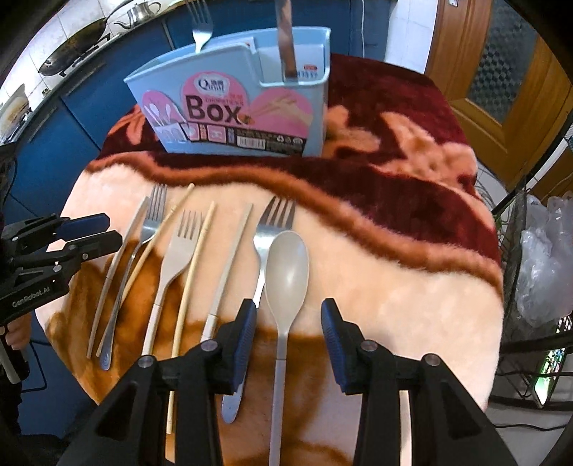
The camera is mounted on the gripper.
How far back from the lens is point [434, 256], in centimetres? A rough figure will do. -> Roughly 14 centimetres from the viewpoint.
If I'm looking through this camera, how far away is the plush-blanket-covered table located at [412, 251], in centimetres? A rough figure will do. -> 14 centimetres from the camera.
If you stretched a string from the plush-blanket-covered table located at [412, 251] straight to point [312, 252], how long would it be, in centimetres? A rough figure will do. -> Around 7 centimetres.
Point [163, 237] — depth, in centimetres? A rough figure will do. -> I'd say 17 centimetres.
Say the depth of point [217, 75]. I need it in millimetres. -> Roughly 118 millimetres from the viewpoint.
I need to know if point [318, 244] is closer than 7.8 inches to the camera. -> Yes.
